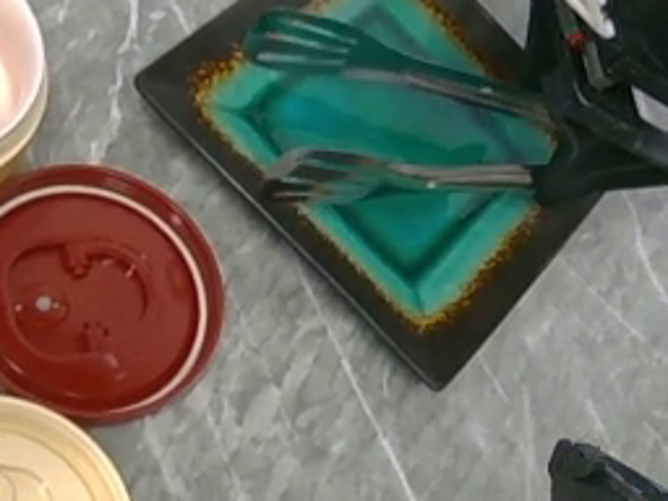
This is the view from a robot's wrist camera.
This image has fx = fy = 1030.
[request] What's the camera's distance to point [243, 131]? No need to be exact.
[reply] It's 51 centimeters away.
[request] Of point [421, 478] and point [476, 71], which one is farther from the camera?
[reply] Point [476, 71] is deeper.
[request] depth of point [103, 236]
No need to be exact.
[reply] 46 centimeters or so.
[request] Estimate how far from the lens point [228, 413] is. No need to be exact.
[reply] The depth is 46 centimeters.
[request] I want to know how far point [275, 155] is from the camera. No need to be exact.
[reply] Estimated at 51 centimeters.
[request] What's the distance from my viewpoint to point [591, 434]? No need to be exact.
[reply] Point [591, 434] sits about 54 centimeters away.
